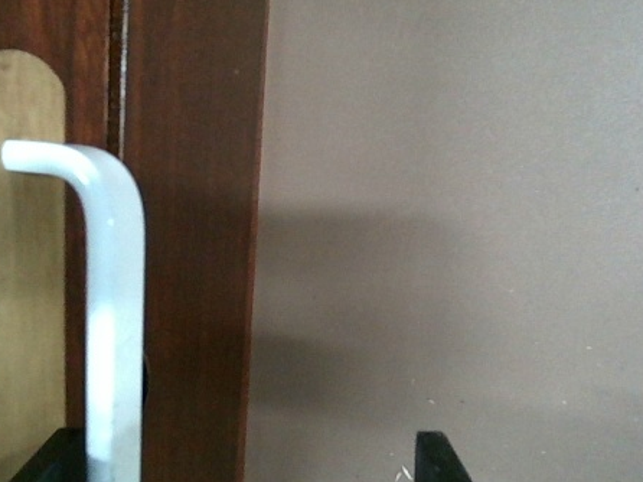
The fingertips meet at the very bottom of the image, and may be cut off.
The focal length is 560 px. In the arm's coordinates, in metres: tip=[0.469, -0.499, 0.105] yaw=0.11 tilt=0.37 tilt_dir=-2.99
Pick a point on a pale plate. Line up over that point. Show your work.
Pale plate: at (13, 272)
Going straight down, the gripper lands at: (351, 353)
Error right in the picture ≈ -0.043 m
Error up in the picture ≈ 0.061 m
Picture right, in the arm's axes = (cos(yaw), sin(yaw)) = (cos(0.11), sin(0.11)) = (0.994, 0.110)
Picture up, in the arm's axes = (-sin(yaw), cos(yaw)) = (-0.110, 0.994)
Move = error right × picture right + error up × picture up = -0.043 × (0.994, 0.110) + 0.061 × (-0.110, 0.994) = (-0.049, 0.056) m
Target = tip + move = (0.469, -0.499) + (-0.049, 0.056) = (0.420, -0.443) m
Distance to move = √((-0.049)² + 0.056²) = 0.074 m
Lined up to begin with (within 0.02 m)? 0.074 ≥ 0.02, so no
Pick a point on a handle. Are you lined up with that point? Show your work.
Handle: at (116, 329)
Going straight down, the gripper lands at: (351, 353)
Error right in the picture ≈ -0.013 m
Error up in the picture ≈ 0.049 m
Picture right, in the arm's axes = (cos(yaw), sin(yaw)) = (cos(0.11), sin(0.11)) = (0.994, 0.110)
Picture up, in the arm's axes = (-sin(yaw), cos(yaw)) = (-0.110, 0.994)
Move = error right × picture right + error up × picture up = -0.013 × (0.994, 0.110) + 0.049 × (-0.110, 0.994) = (-0.018, 0.047) m
Target = tip + move = (0.469, -0.499) + (-0.018, 0.047) = (0.451, -0.452) m
Distance to move = √((-0.018)² + 0.047²) = 0.050 m
Lined up (within 0.02 m)? 0.050 ≥ 0.02, so no
